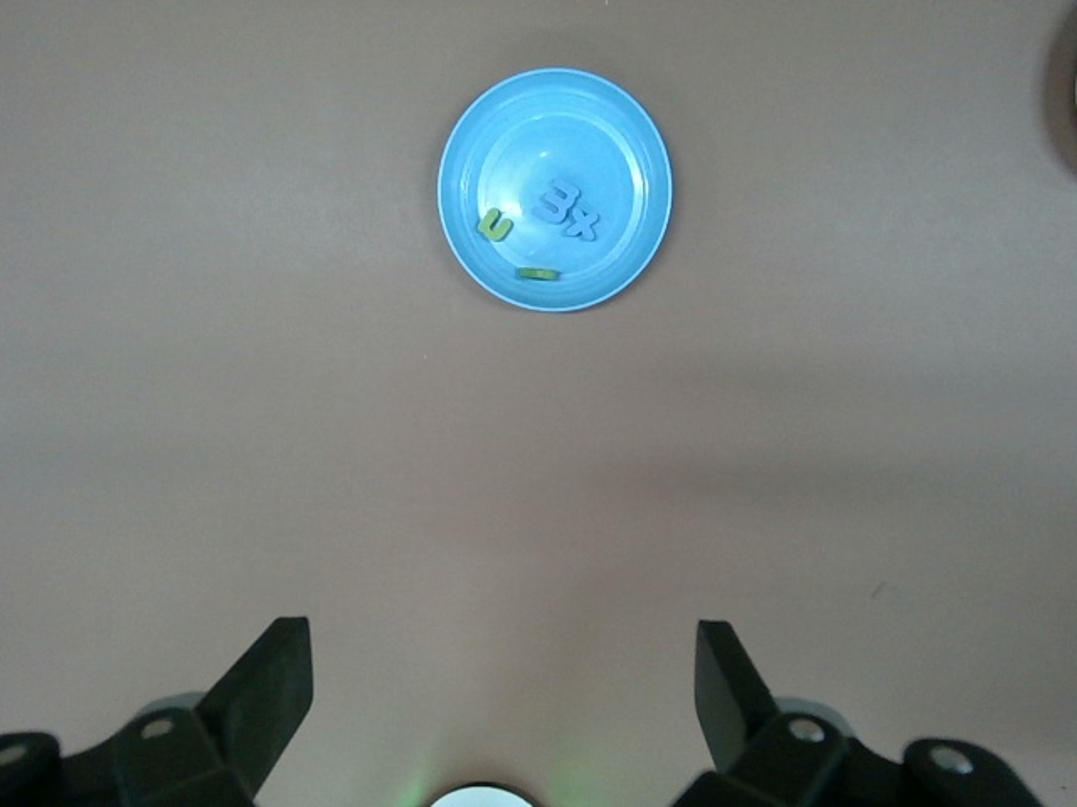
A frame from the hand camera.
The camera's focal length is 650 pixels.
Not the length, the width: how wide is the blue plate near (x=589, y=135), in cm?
19.9 centimeters.
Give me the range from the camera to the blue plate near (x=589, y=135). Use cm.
55.9 centimeters.
